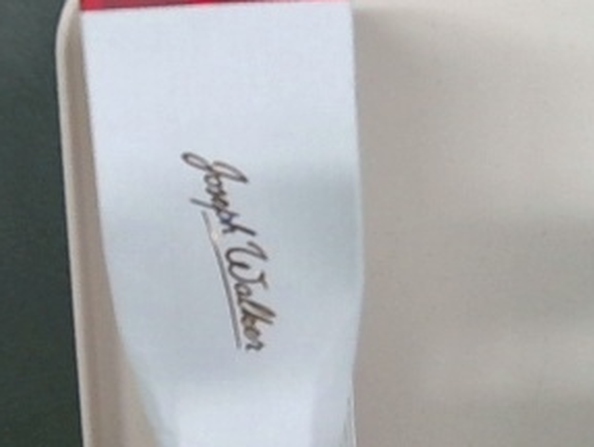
Distance from camera to the spot at pixel (145, 102): does it exceed 24 cm?
no
How far away does the spot at pixel (147, 402) sit from the point where this was shot? Report lengths in centimetres.
Estimated at 12.2 cm.
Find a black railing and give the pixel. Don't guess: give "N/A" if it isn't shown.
N/A
